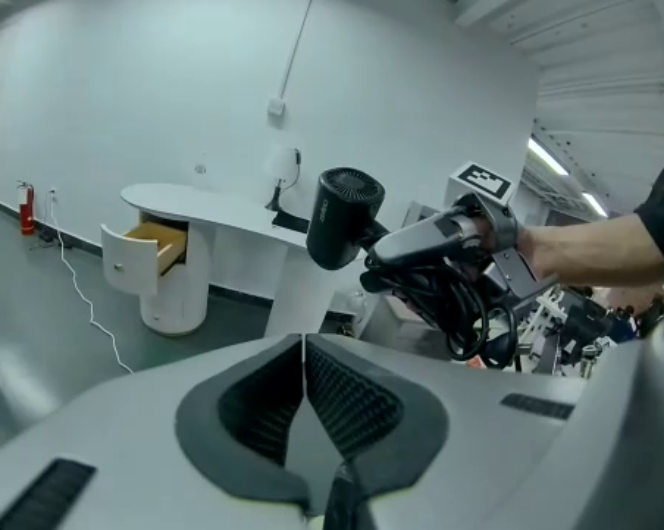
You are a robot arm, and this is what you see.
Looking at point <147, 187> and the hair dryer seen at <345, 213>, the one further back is point <147, 187>.
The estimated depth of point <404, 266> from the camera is 0.195 m.
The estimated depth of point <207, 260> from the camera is 1.014 m.
